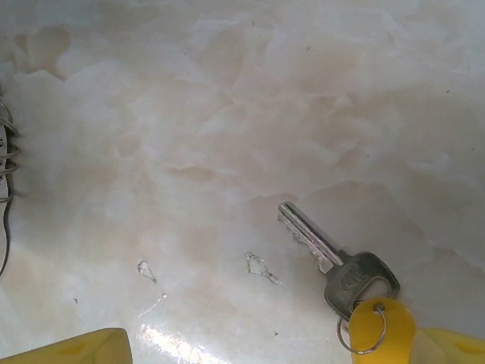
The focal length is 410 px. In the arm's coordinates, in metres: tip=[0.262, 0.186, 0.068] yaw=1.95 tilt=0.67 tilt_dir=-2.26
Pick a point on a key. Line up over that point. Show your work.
Key: at (336, 258)
Where the gripper would land: (327, 310)
Offset right in the image ≈ 0.004 m
Offset up in the image ≈ 0.019 m
Image right, in the arm's axes = (cos(yaw), sin(yaw)) = (cos(1.95), sin(1.95)) = (-0.370, 0.929)
Image up, in the arm's axes = (-sin(yaw), cos(yaw)) = (-0.929, -0.370)
Move = offset right · image right + offset up · image up = 0.004 · (-0.370, 0.929) + 0.019 · (-0.929, -0.370) = (-0.019, -0.003) m
Goal = tip + move = (0.262, 0.186) + (-0.019, -0.003) = (0.243, 0.183) m
Distance to move = √((-0.019)² + (-0.003)²) = 0.019 m
Lined up to begin with (within 0.02 m)? 0.019 < 0.02, so yes
